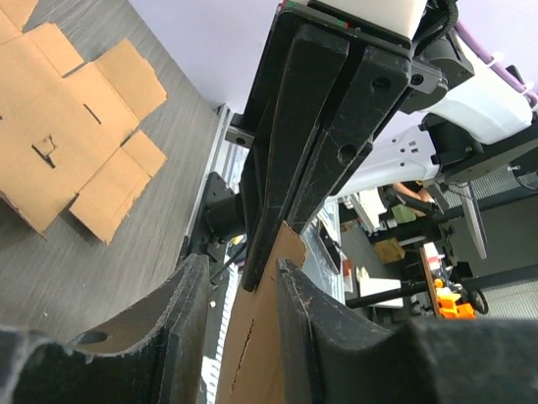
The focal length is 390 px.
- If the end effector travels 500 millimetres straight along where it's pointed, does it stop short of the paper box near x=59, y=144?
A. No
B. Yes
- A
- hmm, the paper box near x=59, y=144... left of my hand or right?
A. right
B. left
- B
